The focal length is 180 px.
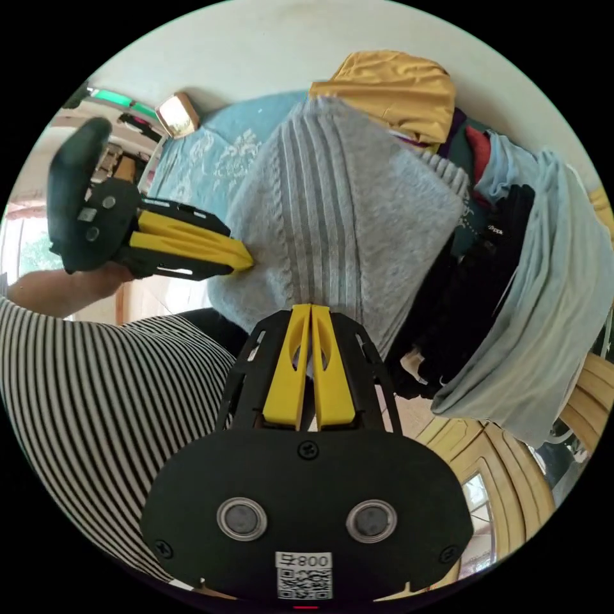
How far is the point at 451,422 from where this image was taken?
2.128 ft

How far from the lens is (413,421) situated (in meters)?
0.901
